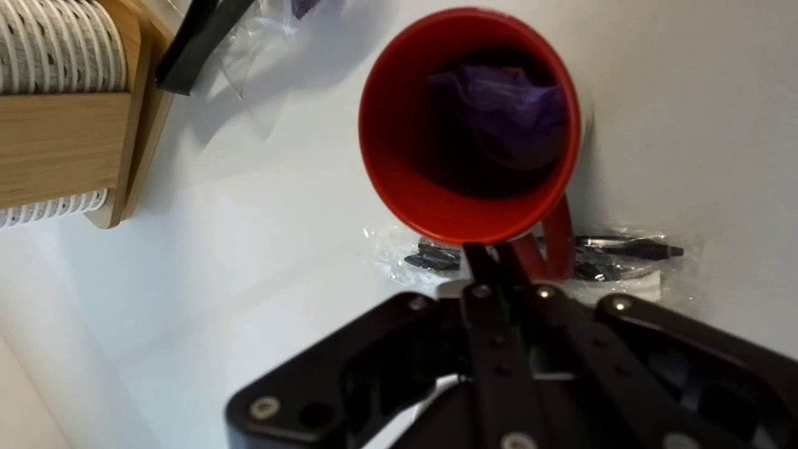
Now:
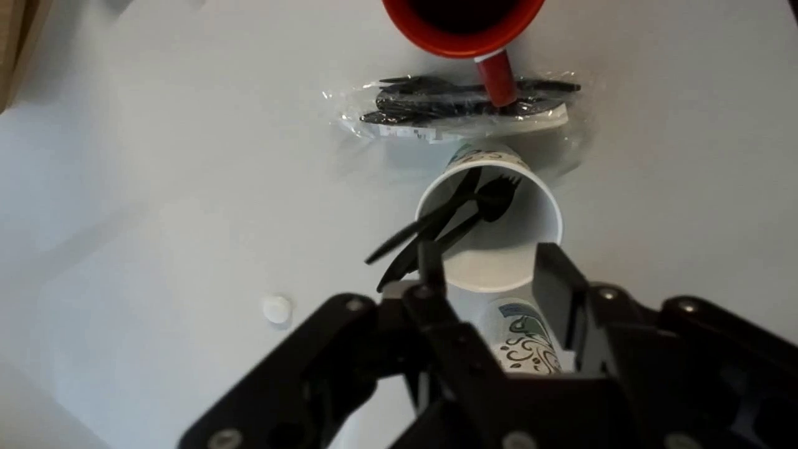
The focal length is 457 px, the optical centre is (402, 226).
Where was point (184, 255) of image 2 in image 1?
[246, 368]
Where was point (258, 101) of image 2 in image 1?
[309, 231]
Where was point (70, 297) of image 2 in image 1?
[161, 384]
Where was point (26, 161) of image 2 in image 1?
[139, 262]
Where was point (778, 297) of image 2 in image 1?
out of view
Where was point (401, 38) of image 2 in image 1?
hidden
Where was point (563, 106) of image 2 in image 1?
[656, 275]
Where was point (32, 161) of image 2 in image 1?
[142, 263]
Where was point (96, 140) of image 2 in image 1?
[184, 251]
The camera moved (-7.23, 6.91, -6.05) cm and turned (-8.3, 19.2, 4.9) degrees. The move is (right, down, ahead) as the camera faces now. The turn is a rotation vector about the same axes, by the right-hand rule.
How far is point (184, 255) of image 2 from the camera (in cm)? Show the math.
In image 1: (246, 368)
Lens distortion: small
Without the rotation = (246, 368) rotated by (8.3, -19.2, -4.9) degrees = (69, 339)
Disparity in x = 69 - 184 = -115 px
Pixels from centre = 69 - 402 = -333 px
Depth = (focal length · move right - pixels from centre · move ahead) / disparity = (457 · (-7.23) - (-333) · (-6.05)) / (-115) = (-3304.11 - 2014.65) / (-115) = -5318.76 / (-115) = 46.3 cm
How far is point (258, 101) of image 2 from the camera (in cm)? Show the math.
In image 1: (309, 231)
Lens distortion: small
Without the rotation = (309, 231) rotated by (8.3, -19.2, -4.9) degrees = (127, 176)
Disparity in x = 127 - 258 = -131 px
Pixels from centre = 127 - 402 = -275 px
Depth = (focal length · move right - pixels from centre · move ahead) / disparity = (457 · (-7.23) - (-275) · (-6.05)) / (-131) = (-3304.11 - 1663.75) / (-131) = -4967.86 / (-131) = 37.9 cm
